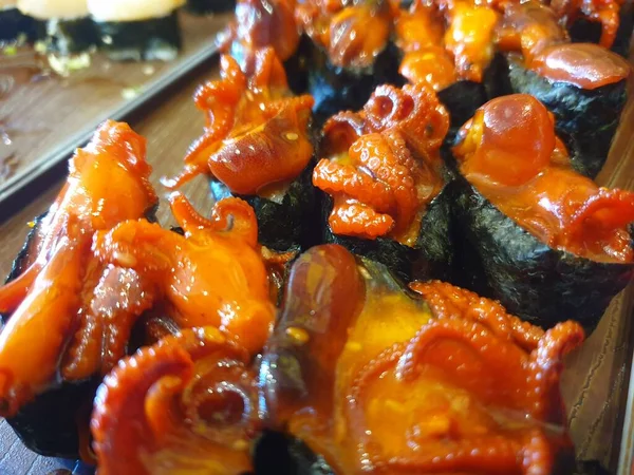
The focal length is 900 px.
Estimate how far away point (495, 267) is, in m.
0.24
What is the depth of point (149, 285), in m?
0.20
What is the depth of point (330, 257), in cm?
20.5
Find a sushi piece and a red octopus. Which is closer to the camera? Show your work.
Sushi piece: at (257, 148), depth: about 24.0 cm
Red octopus: at (200, 268), depth: about 20.0 cm
Depths: 20.0 < 24.0
Answer: red octopus
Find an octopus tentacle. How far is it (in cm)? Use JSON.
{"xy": [477, 311], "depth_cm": 20.9}
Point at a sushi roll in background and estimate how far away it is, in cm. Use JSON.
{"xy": [389, 182], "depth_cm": 22.4}
